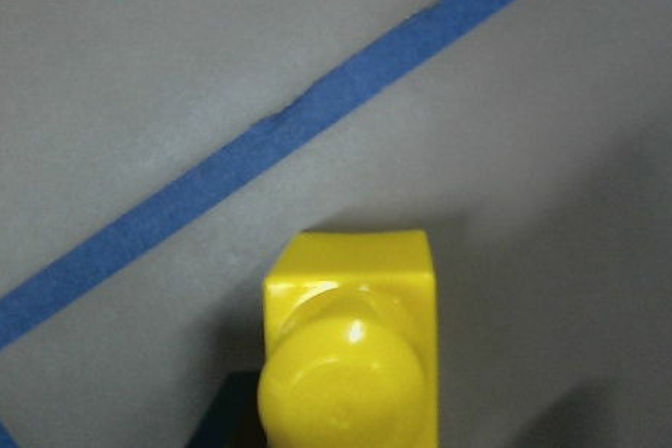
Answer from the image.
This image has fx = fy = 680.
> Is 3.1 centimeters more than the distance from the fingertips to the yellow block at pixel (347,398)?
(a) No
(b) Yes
a
